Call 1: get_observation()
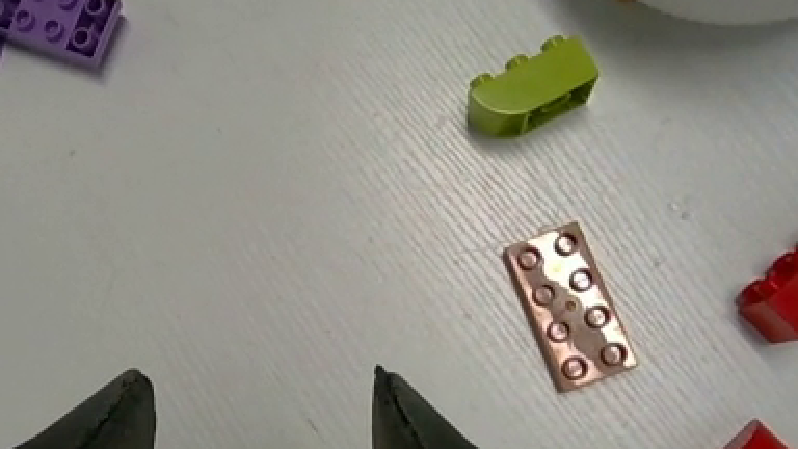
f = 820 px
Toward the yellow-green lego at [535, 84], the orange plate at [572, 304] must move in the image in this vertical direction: up.
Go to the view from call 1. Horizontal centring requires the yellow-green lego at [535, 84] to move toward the left.
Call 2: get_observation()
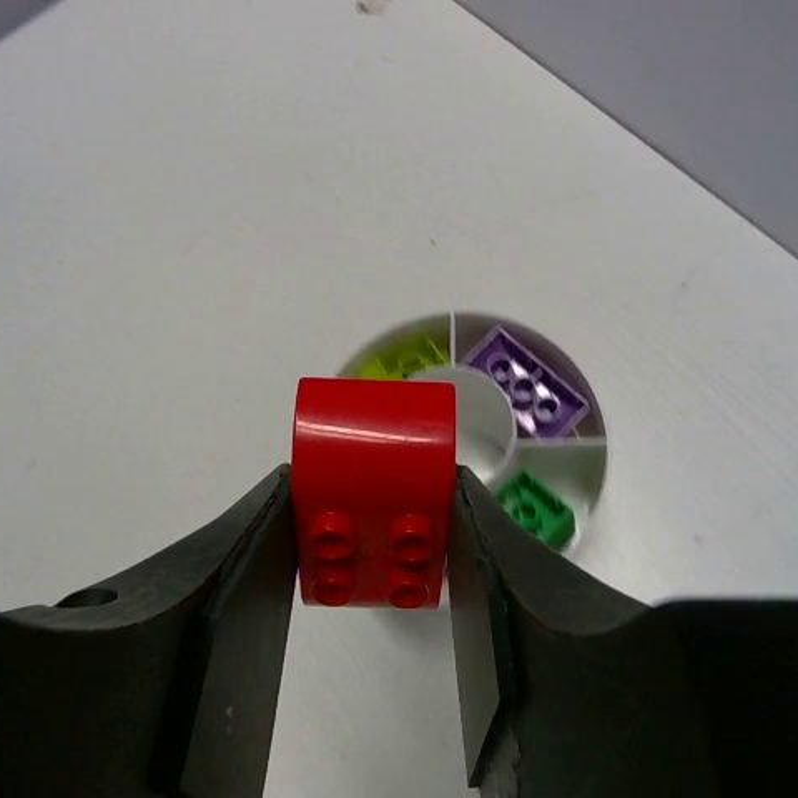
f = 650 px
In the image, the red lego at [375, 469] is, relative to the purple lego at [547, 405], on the left.
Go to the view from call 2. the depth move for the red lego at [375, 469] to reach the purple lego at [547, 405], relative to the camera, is farther
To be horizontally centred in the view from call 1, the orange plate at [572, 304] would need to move left.
